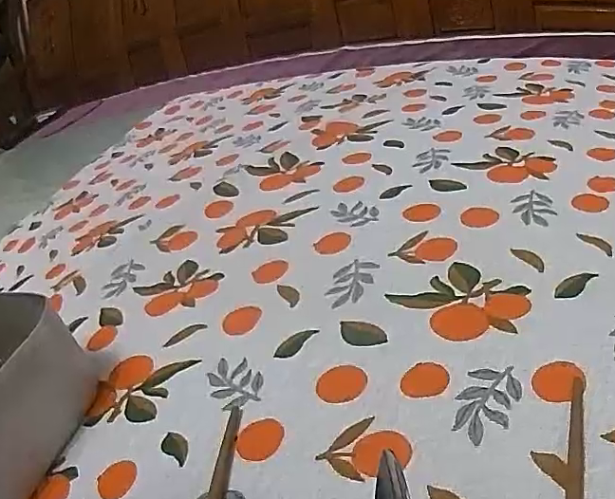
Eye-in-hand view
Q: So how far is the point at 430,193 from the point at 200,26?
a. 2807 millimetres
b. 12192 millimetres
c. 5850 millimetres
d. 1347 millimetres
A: d. 1347 millimetres
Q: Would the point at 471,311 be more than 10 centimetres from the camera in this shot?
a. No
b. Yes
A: b. Yes
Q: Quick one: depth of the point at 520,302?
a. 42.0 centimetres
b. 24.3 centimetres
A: b. 24.3 centimetres
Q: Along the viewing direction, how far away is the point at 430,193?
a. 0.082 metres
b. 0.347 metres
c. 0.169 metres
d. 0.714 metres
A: b. 0.347 metres
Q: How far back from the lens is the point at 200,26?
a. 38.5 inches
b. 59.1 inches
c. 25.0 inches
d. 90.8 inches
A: b. 59.1 inches
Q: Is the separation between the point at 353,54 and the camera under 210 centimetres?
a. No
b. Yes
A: b. Yes
